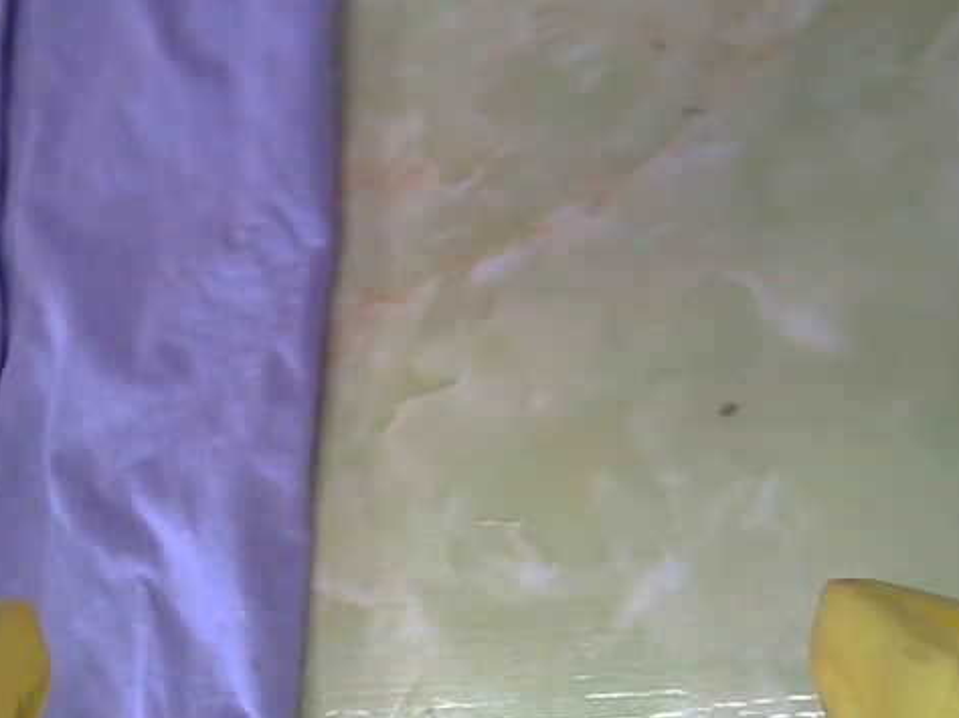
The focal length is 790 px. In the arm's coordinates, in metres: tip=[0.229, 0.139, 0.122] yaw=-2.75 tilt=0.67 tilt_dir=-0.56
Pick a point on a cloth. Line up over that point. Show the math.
Cloth: pixel (104, 168)
Where the gripper would land: (614, 502)
Offset right in the picture ≈ -0.163 m
Offset up in the picture ≈ 0.106 m
Picture right, in the arm's axes = (cos(yaw), sin(yaw)) = (cos(-2.75), sin(-2.75)) = (-0.924, -0.382)
Picture up, in the arm's axes = (-sin(yaw), cos(yaw)) = (0.382, -0.924)
Move = offset right * picture right + offset up * picture up = -0.163 * (-0.924, -0.382) + 0.106 * (0.382, -0.924) = (0.191, -0.036) m
Target = tip + move = (0.229, 0.139) + (0.191, -0.036) = (0.420, 0.103) m
Length of the move = sqrt(0.191^2 + (-0.036)^2) = 0.194 m
Lined up before the move (within 0.02 m)? 0.194 >= 0.02, so no
